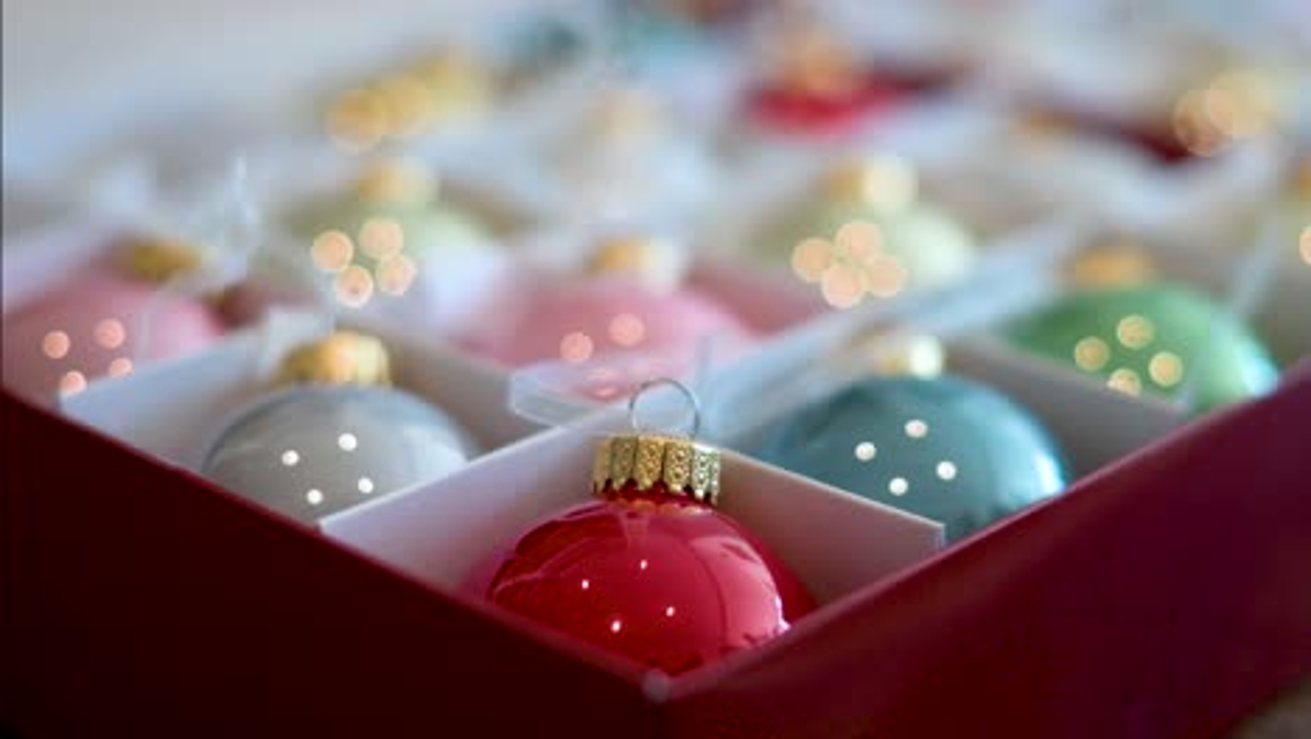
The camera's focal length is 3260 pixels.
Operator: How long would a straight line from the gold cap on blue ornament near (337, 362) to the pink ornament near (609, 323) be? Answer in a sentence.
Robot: The distance separating the gold cap on blue ornament near (337, 362) and the pink ornament near (609, 323) is roughly 75 mm.
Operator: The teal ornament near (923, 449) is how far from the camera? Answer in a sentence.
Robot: Seen from the camera, the teal ornament near (923, 449) lies at a depth of 642 mm.
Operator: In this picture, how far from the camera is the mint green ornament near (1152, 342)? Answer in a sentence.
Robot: Relative to the camera, the mint green ornament near (1152, 342) sits at a depth of 714 mm.
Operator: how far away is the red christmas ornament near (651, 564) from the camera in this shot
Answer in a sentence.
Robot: The red christmas ornament near (651, 564) is at a depth of 592 mm.
